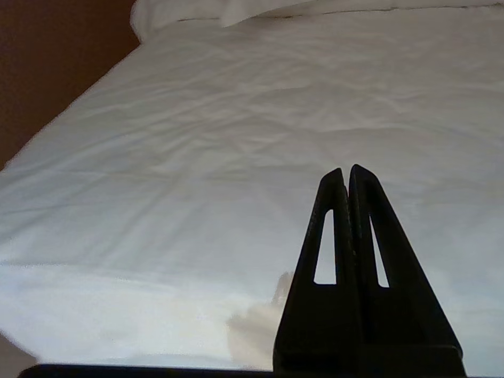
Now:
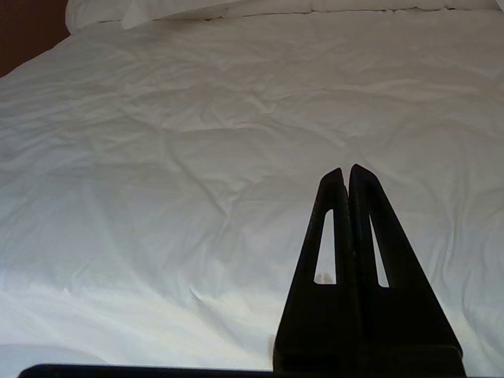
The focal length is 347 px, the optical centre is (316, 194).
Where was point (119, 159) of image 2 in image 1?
[275, 161]
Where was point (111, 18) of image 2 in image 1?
[191, 17]
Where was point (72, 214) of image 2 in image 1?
[253, 218]
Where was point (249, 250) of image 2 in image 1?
[460, 254]
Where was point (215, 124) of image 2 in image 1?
[357, 124]
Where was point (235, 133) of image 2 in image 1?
[383, 133]
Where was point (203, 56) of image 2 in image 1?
[304, 54]
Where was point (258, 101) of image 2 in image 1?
[388, 99]
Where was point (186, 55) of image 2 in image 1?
[286, 53]
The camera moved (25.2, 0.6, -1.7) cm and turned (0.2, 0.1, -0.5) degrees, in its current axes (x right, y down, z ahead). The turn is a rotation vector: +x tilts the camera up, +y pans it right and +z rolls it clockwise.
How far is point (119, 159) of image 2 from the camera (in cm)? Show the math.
Same point in image 1: (275, 161)
Lens distortion: small
Without the rotation = (275, 161) rotated by (-0.2, -0.1, 0.5) degrees = (275, 162)
Shift in x = 275 - 119 = 156 px
Pixels from centre = 275 - 316 = -41 px
Depth = (focal length * move right - pixels from centre * move ahead) / shift = (347 * 25.2 - (-41) * (-1.7)) / 156 = (8744.4 - 69.7) / 156 = 8674.7 / 156 = 55.6 cm
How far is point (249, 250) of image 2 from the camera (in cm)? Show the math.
Same point in image 1: (460, 254)
Lens distortion: small
Without the rotation = (460, 254) rotated by (-0.2, -0.1, 0.5) degrees = (459, 256)
Shift in x = 459 - 249 = 210 px
Pixels from centre = 459 - 316 = 143 px
Depth = (focal length * move right - pixels from centre * move ahead) / shift = (347 * 25.2 - 143 * (-1.7)) / 210 = (8744.4 - (-243.1)) / 210 = 8987.5 / 210 = 42.8 cm
